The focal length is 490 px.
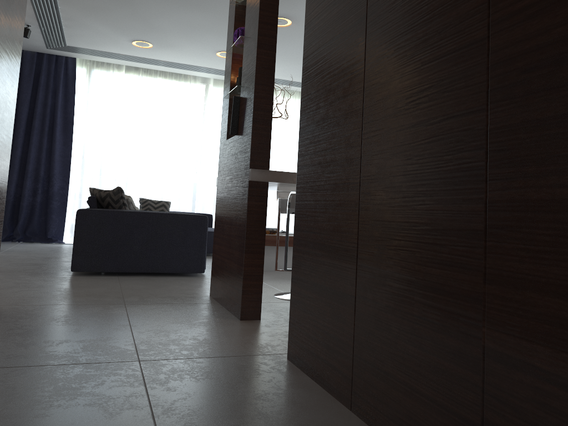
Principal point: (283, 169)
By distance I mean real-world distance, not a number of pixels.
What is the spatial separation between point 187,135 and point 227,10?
2817mm

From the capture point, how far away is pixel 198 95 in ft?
24.6

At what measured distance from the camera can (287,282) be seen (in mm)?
3931

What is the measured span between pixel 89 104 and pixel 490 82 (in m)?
6.73

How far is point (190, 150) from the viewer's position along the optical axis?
738cm

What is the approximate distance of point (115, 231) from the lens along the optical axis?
12.4 feet

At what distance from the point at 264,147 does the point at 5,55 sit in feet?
4.08

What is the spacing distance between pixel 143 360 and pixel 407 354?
996mm

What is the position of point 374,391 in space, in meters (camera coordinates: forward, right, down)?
(1.26, 0.23, 0.57)

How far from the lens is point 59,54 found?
669 centimetres

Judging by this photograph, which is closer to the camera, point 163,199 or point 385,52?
point 385,52

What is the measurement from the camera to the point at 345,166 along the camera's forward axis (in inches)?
59.8

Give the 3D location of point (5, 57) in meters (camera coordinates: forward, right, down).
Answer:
(2.13, -1.21, -0.49)

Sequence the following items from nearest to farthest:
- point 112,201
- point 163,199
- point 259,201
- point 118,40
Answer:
point 259,201
point 112,201
point 118,40
point 163,199

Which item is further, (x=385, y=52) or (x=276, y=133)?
(x=276, y=133)

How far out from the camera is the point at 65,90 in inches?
267

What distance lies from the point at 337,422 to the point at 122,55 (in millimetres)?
6135

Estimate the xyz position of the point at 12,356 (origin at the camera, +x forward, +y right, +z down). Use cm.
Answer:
(168, -93, 64)

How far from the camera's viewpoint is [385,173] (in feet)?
4.27

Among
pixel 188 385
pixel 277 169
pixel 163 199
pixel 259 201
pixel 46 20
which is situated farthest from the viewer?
pixel 277 169

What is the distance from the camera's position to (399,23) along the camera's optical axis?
130cm

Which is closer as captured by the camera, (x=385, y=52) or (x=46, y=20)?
(x=385, y=52)

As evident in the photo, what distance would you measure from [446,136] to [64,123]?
21.7 feet
